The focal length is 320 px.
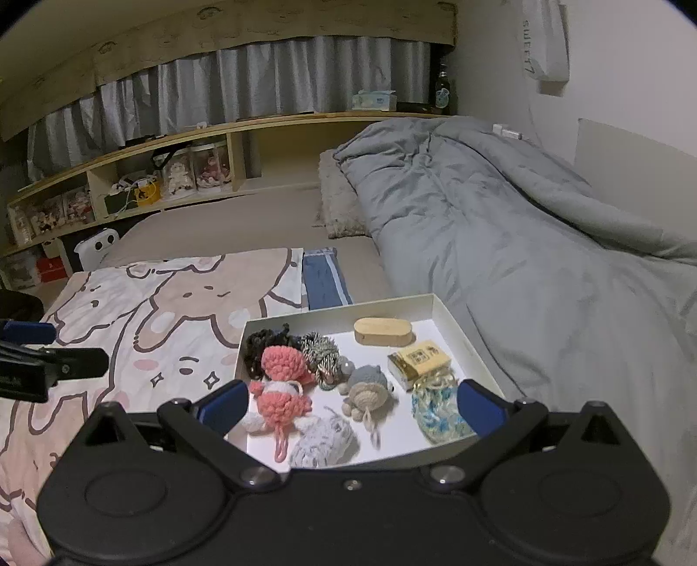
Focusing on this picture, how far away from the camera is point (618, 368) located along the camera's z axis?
25.6 cm

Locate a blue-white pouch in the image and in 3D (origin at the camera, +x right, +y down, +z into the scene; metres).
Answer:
(435, 413), at (0.090, 0.126, 0.344)

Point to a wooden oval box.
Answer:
(383, 332)

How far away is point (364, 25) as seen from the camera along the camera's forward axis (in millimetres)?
1085

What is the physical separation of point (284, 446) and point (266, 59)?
5.089 feet

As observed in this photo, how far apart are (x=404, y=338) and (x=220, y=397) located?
1.336 feet

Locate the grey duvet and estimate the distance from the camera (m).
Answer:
(523, 243), 0.481 m

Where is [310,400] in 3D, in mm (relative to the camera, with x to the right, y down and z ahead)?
(-60, 130, 410)

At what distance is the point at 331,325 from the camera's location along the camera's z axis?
526 millimetres

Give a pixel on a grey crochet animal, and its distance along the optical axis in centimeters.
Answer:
[370, 388], 37.2 centimeters

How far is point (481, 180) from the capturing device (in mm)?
720

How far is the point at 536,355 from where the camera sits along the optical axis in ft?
1.032

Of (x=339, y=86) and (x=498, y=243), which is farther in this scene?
(x=339, y=86)

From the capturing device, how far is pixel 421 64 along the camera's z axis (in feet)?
4.088

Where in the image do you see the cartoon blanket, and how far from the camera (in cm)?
(165, 313), 58.6 cm

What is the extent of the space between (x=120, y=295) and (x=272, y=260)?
1.314ft

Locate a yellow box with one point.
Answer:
(420,361)

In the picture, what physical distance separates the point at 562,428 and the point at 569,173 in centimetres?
89.3

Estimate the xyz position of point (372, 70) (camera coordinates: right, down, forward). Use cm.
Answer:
(7.6, -108.8, 123.6)

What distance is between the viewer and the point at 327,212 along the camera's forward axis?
0.932 metres

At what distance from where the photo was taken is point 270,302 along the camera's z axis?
1.998 ft

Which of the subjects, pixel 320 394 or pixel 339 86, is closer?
pixel 320 394

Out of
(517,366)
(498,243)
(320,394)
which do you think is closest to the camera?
(517,366)
